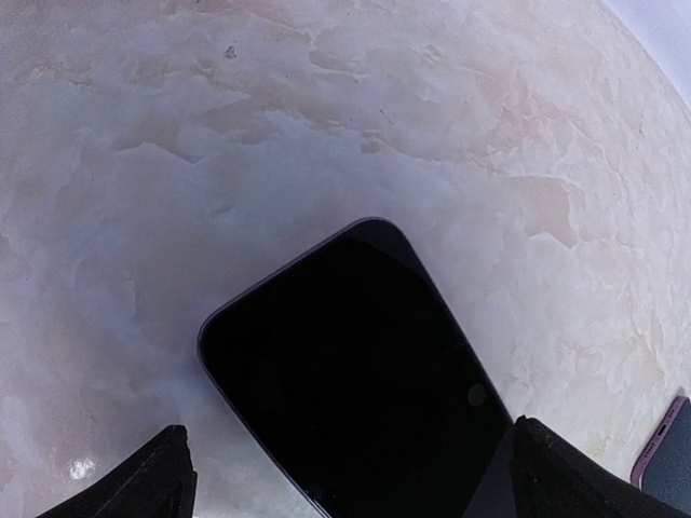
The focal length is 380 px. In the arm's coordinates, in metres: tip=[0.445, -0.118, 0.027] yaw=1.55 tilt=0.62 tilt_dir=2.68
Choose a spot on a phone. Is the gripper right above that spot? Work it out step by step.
Phone: pixel (343, 362)
Spot straight below the gripper: (335, 429)
Offset right in the picture ≈ 0.003 m
Offset up in the picture ≈ 0.021 m
Picture right, in the arm's axes = (cos(yaw), sin(yaw)) = (cos(1.55), sin(1.55)) = (0.021, 1.000)
Picture up, in the arm's axes = (-sin(yaw), cos(yaw)) = (-1.000, 0.021)
Move = offset right × picture right + offset up × picture up = 0.003 × (0.021, 1.000) + 0.021 × (-1.000, 0.021) = (-0.021, 0.003) m
Target = tip + move = (0.445, -0.118) + (-0.021, 0.003) = (0.424, -0.115) m
Distance to move = √((-0.021)² + 0.003²) = 0.021 m
Lined up (within 0.02 m)? 0.021 ≥ 0.02, so no
